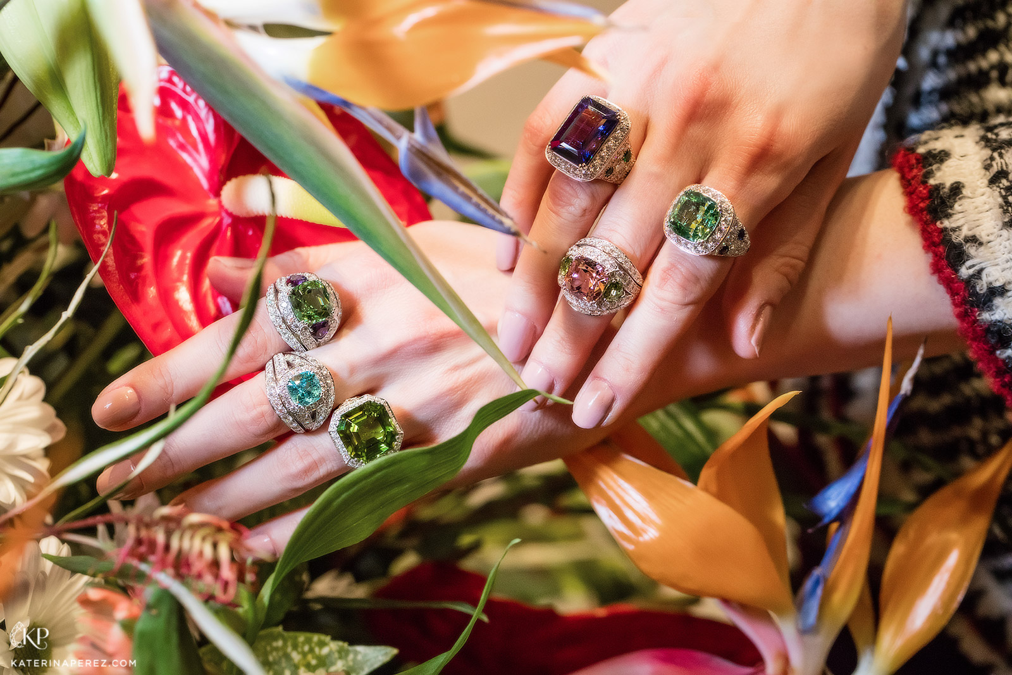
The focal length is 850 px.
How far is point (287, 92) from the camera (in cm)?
13.3
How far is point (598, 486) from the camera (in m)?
0.206
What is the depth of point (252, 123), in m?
0.132
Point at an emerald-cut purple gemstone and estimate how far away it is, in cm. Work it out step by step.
Location: (584, 131)
Endpoints: (561, 156), (606, 107)
Size in pixels = √((606 - 561)² + (156 - 107)²) = 67 px
Actual size ≈ 1.6 cm
Depth = focal length × actual size / size in pixels = 850 × 1.6 / 67 = 20.3 cm
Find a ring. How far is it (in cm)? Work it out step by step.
Location: (593, 142)
Endpoints: (570, 177), (617, 106)
Size in pixels = √((617 - 570)² + (177 - 106)²) = 85 px
Actual size ≈ 2.1 cm
Depth = focal length × actual size / size in pixels = 850 × 2.1 / 85 = 21.0 cm
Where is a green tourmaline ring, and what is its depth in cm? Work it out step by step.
Location: (706, 224)
Endpoints: (671, 204), (748, 247)
Size in pixels = √((748 - 671)² + (247 - 204)²) = 88 px
Actual size ≈ 2.2 cm
Depth = focal length × actual size / size in pixels = 850 × 2.2 / 88 = 21.3 cm
